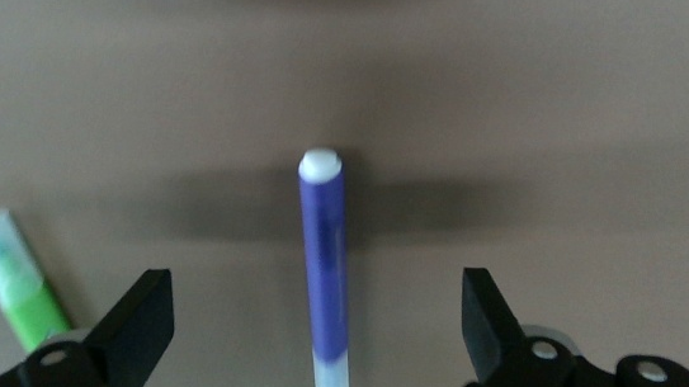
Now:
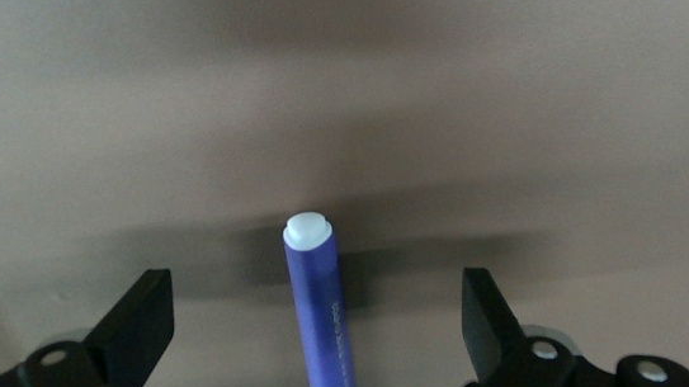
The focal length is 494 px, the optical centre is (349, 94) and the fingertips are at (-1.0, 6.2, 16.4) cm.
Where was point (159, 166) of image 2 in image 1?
[193, 102]
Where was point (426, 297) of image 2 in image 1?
[419, 233]
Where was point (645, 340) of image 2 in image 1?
[616, 295]
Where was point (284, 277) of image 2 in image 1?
[296, 205]
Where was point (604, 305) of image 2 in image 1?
[575, 256]
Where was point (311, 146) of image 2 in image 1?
[329, 90]
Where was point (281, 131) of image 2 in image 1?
[302, 74]
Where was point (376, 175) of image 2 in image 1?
[383, 119]
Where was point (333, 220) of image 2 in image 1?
[343, 155]
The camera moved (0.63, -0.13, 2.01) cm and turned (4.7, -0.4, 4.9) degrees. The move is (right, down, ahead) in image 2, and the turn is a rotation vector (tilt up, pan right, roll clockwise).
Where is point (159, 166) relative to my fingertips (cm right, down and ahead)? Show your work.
Match in image 1: (193, 102)
Lens distortion: small
Without the rotation = (193, 102) rotated by (-4.7, 0.4, -4.9) degrees = (199, 156)
Parallax in x = 199 - 159 = 40 px
Pixels from centre = 199 - 349 = -150 px
Depth = (focal length * move right - pixels from centre * move ahead) / parallax = (494 * 0.63 - (-150) * 2.01) / 40 = (311.22 - (-301.5)) / 40 = 612.72 / 40 = 15.3 cm
Right of the camera = (x - centre x) * depth / focal length = (159 - 349) * 15.3 / 494 = -5.9 cm
Down from the camera = (y - centre y) * depth / focal length = (166 - 94) * 15.3 / 494 = 2.2 cm
Offset = (right, down, depth) - fingertips = (-5.9, 2.2, 15.3) - (-1.0, 6.2, 16.4) = (-4.9, -4.0, -1.1) cm
Between the fingers? no
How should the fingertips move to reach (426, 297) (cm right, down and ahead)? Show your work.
Match in image 1: (419, 233)
Lens distortion: small
Without the rotation = (419, 233) rotated by (-4.7, 0.4, -4.9) degrees = (438, 271)
Parallax in y = 271 - 297 = -26 px
Pixels from centre = 271 - 94 = 177 px
Depth = (focal length * move down - pixels from centre * move ahead) / parallax = (494 * (-0.13) - 177 * 2.01) / (-26) = (-64.22 - 355.77) / (-26) = -419.99 / (-26) = 16.2 cm
Right of the camera = (x - centre x) * depth / focal length = (426 - 349) * 16.2 / 494 = 2.5 cm
Down from the camera = (y - centre y) * depth / focal length = (297 - 94) * 16.2 / 494 = 6.7 cm
Offset = (right, down, depth) - fingertips = (2.5, 6.7, 16.2) - (-1.0, 6.2, 16.4) = (3.5, 0.5, -0.2) cm
Between the fingers? maybe
